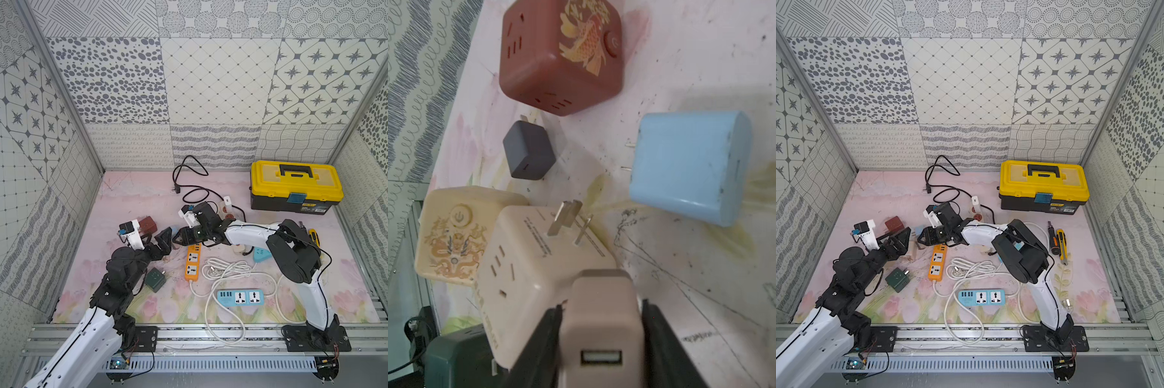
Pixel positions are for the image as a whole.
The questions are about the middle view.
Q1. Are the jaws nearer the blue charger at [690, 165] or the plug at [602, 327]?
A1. The plug is the closer one.

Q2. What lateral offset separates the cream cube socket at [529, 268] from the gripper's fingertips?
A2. Should be 3 cm to the left.

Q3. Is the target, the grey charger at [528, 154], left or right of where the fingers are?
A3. Left, that's it.

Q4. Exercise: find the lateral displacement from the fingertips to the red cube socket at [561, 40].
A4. 2 cm to the left or so.

